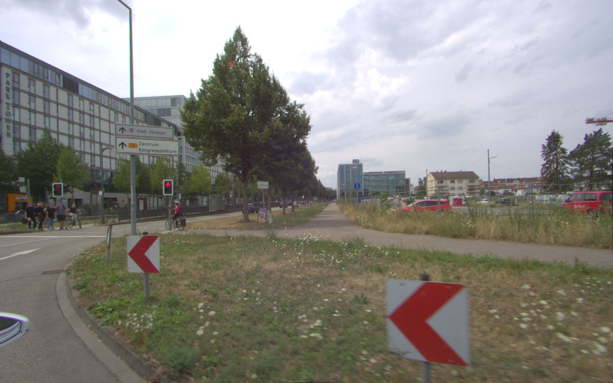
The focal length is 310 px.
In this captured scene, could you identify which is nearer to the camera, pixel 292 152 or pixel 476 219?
pixel 476 219

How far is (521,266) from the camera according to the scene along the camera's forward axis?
21.5 ft

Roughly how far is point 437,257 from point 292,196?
47601mm

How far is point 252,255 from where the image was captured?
925 cm

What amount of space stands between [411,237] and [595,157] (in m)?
92.6

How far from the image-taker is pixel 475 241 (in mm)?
11462

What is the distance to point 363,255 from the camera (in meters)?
8.71

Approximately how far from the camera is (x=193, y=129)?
20670 mm

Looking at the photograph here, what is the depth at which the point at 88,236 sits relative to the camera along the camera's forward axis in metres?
16.5

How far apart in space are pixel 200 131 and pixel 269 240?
12.5 meters

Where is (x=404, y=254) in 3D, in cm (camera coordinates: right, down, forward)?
(256, 145, 822)

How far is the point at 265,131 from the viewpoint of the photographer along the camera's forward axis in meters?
22.0

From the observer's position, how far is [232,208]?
194 feet

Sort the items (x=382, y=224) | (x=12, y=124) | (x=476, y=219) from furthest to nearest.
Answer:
1. (x=12, y=124)
2. (x=382, y=224)
3. (x=476, y=219)

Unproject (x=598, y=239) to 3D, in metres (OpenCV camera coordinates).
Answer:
(8.66, 1.20, 9.33)

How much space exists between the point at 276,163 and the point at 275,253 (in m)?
12.8

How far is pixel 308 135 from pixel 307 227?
7513 mm

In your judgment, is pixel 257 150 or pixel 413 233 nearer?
pixel 413 233

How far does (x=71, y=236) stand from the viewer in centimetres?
1652

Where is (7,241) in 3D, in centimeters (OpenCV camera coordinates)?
(-1331, 189, 1394)

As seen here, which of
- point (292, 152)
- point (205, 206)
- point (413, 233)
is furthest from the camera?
point (205, 206)

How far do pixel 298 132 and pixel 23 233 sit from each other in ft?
58.7

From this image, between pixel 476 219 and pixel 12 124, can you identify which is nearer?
pixel 476 219
